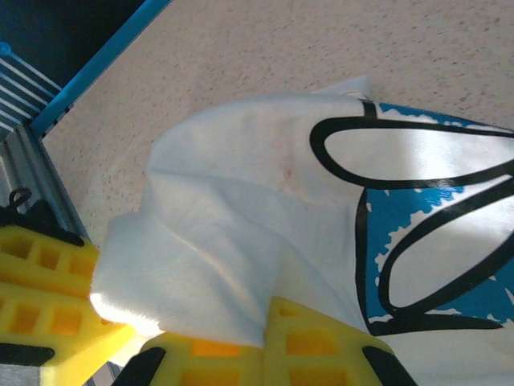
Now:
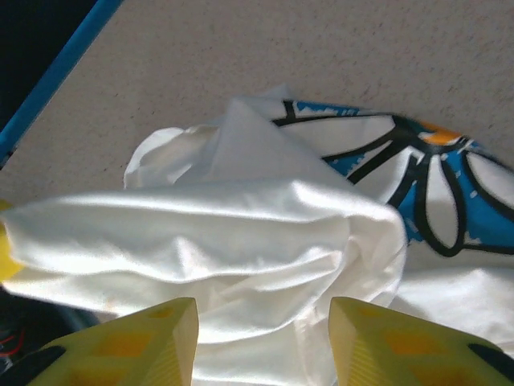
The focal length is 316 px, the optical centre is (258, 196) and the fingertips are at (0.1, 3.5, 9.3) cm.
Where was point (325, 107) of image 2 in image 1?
[420, 113]
